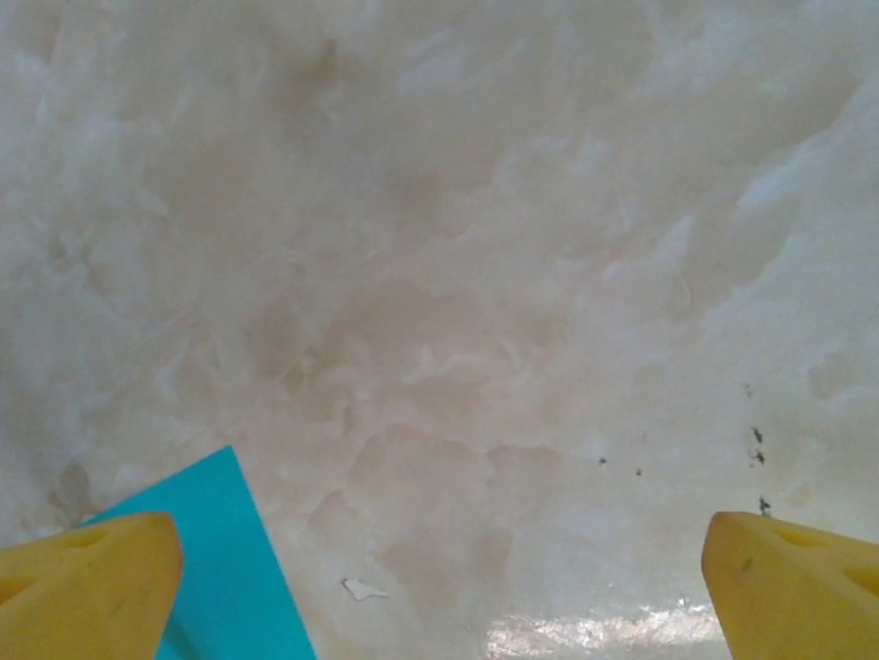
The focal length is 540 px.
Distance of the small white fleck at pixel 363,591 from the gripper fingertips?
About 9 cm straight-line.

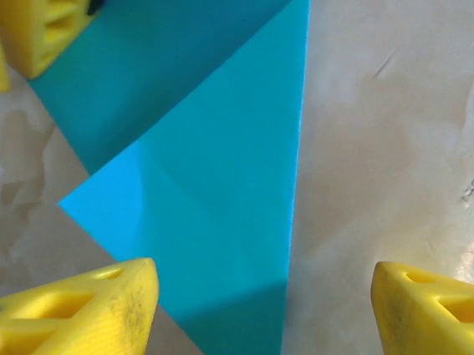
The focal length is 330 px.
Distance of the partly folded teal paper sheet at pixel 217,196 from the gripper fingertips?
About 3 cm straight-line.

